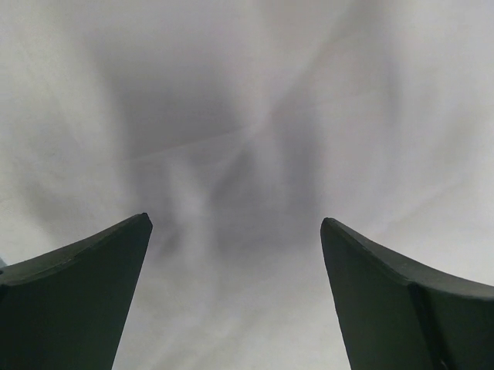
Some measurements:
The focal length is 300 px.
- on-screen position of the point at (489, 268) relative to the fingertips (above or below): Below.
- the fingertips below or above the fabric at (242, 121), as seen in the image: Below.
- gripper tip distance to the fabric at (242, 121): 52 millimetres.
